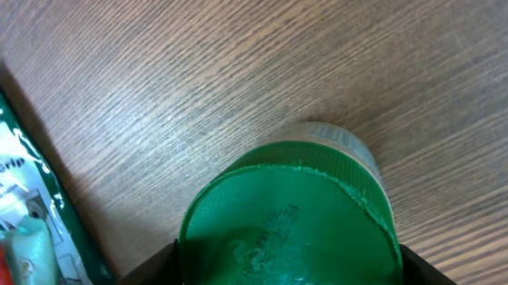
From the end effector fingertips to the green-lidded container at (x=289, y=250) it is 1.5cm.
